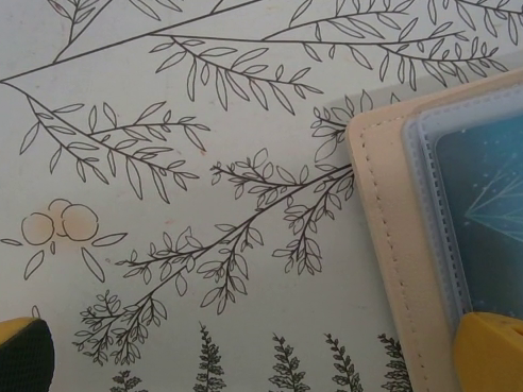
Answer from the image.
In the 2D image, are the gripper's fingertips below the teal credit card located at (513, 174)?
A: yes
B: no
A
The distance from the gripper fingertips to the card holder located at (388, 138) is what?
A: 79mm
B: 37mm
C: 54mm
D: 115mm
C
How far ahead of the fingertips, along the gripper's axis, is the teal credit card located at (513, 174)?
13mm
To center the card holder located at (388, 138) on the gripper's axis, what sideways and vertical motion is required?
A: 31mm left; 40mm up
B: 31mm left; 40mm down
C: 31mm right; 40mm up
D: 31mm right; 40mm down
C
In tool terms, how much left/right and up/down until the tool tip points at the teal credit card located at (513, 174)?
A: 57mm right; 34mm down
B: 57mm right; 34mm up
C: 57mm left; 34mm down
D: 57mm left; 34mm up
B
